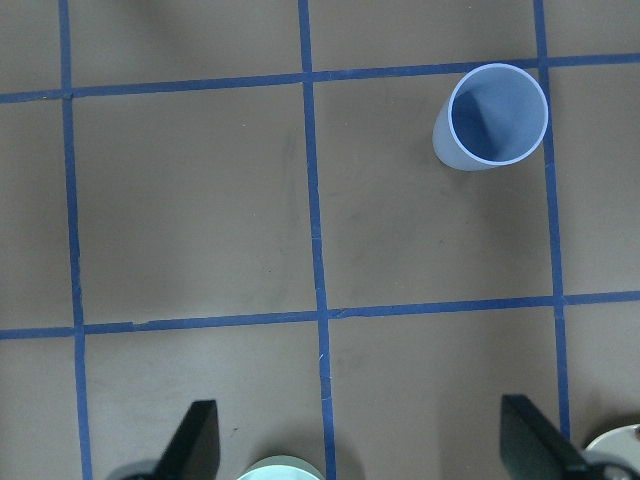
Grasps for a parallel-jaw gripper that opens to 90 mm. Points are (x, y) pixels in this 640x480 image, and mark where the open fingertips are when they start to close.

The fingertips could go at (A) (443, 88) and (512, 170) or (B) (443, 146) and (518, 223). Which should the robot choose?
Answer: A

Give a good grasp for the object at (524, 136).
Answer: [[453, 79], [515, 167]]

